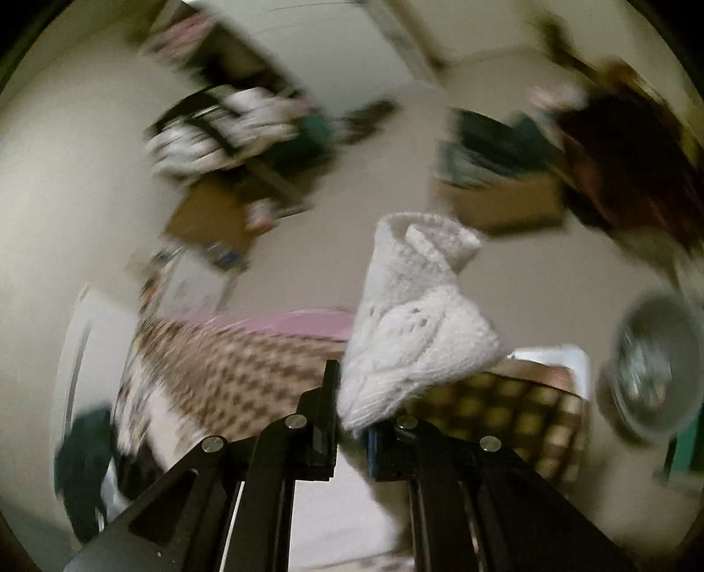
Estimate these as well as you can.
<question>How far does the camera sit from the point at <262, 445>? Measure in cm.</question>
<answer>Somewhere near 6.4 cm.</answer>
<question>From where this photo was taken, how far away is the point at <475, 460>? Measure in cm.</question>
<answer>Roughly 5.7 cm.</answer>
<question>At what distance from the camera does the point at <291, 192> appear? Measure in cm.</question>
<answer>That's 151.2 cm.</answer>
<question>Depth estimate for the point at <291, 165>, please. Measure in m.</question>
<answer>The point at <291, 165> sits about 1.776 m away.</answer>
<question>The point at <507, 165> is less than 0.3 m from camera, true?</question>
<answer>no</answer>
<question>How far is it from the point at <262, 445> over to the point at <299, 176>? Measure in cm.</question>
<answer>About 175.7 cm apart.</answer>
